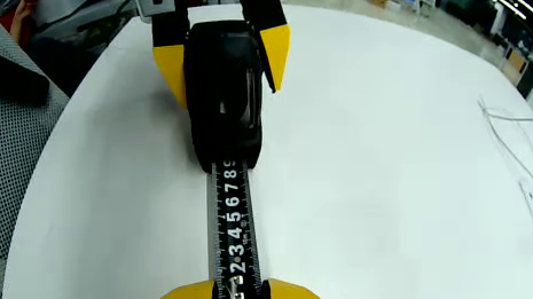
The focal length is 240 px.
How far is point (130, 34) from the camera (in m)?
0.34
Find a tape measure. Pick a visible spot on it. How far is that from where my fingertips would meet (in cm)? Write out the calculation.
Where the fingertips would meet: pixel (247, 270), depth ≈ 12.5 cm
Tape measure: pixel (236, 275), depth ≈ 11.6 cm
Forward = object depth - fingertip depth = 11.6 - 12.5 = -0.9 cm
Right of the fingertips ≈ -0.6 cm
Down from the fingertips ≈ -0.2 cm
Distance = √(forward² + right² + down²) = √((-0.9)² + (-0.6)² + (-0.2)²) = 1.1 cm
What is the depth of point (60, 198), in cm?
15.2
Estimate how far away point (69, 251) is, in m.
0.13
